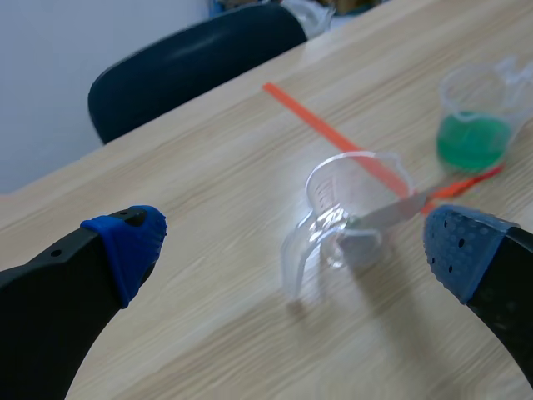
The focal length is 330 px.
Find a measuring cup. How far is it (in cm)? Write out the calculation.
Position in the image: (485, 97)
Endpoints: (485, 63), (485, 169)
Apparent span = 169 - 63 = 106 px
Actual span ~ 11.8 cm
Depth = focal length * actual span / apparent span = 330 * 11.8 / 106 = 36.7 cm
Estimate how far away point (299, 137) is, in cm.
47.8
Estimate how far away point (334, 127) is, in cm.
47.7
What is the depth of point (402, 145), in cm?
43.2
